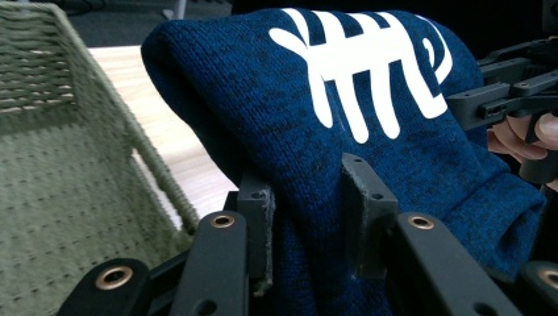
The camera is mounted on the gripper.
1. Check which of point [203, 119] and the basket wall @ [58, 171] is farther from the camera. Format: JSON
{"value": "basket wall @ [58, 171]"}
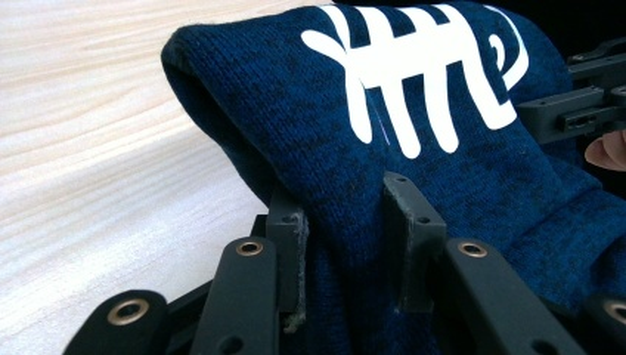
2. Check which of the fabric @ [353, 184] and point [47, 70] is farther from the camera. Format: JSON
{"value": "point [47, 70]"}
